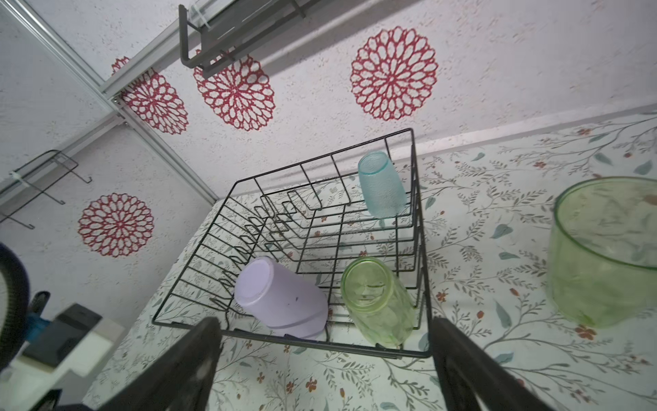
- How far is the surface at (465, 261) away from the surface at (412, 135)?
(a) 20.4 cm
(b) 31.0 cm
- (a)
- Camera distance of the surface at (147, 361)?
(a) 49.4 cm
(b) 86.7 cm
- (a)
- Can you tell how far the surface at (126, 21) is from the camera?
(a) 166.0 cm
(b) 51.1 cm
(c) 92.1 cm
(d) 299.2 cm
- (b)
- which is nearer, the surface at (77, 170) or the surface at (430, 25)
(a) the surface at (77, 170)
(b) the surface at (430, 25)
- (b)
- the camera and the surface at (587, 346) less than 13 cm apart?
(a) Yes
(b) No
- (b)
